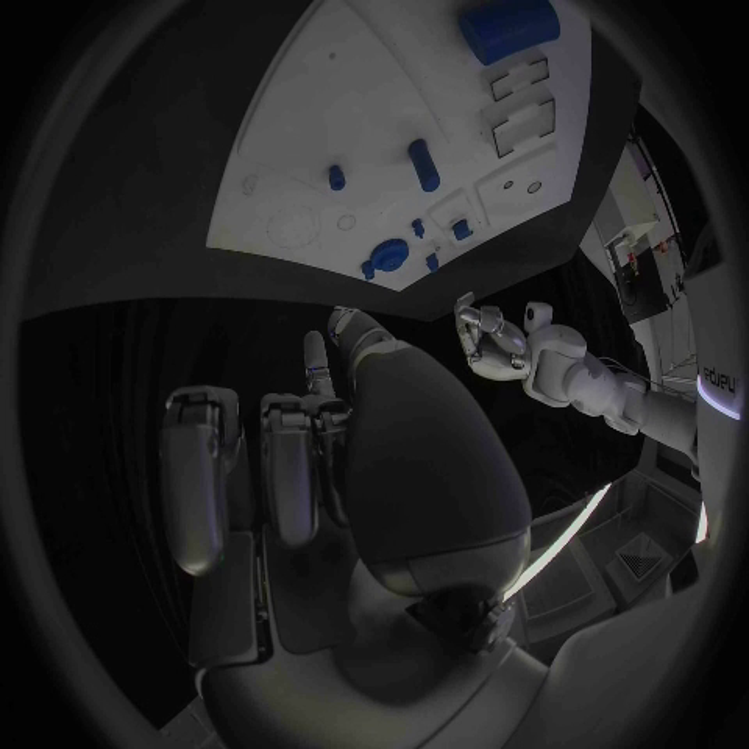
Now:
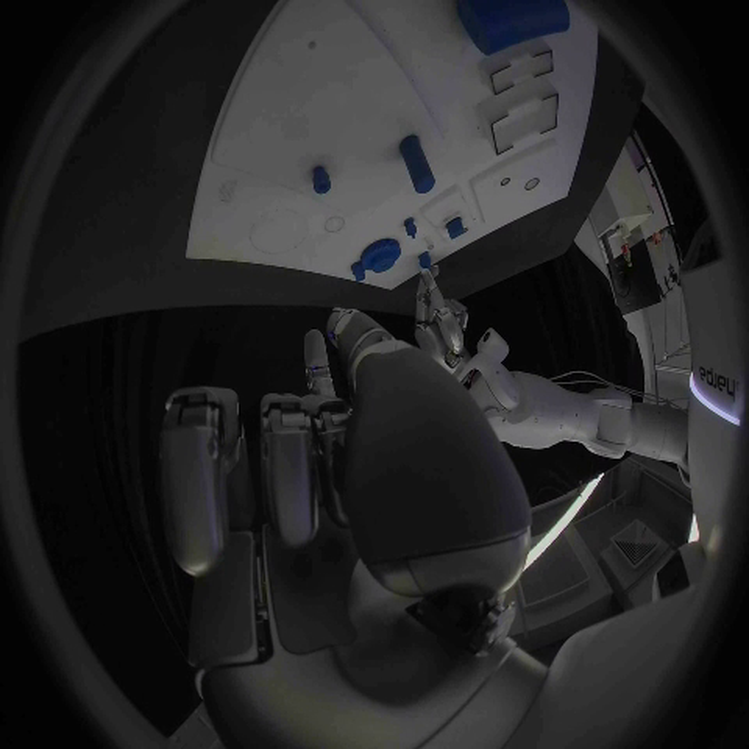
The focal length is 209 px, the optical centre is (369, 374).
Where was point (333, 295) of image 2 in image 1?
[342, 294]
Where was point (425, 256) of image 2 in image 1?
[432, 258]
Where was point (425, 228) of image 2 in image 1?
[432, 230]
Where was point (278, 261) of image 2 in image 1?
[292, 256]
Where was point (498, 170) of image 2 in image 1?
[501, 174]
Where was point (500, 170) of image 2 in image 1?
[502, 174]
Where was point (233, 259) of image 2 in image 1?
[250, 251]
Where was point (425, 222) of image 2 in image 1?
[432, 223]
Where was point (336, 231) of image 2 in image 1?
[348, 229]
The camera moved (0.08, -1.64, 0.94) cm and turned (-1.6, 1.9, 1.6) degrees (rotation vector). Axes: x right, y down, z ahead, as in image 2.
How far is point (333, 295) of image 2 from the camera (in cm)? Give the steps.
In image 1: (342, 294)
Lens distortion: too large to triangulate
Depth ≈ 41.1 cm
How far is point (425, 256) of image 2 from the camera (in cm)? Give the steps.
In image 1: (432, 258)
Lens distortion: too large to triangulate
Depth ≈ 33.7 cm
